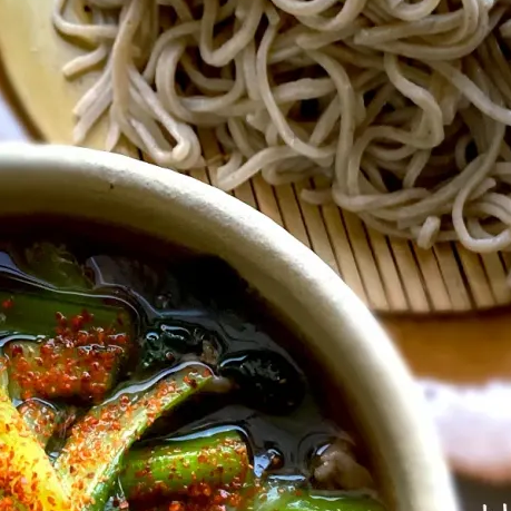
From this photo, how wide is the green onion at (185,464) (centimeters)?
1.0 centimetres.
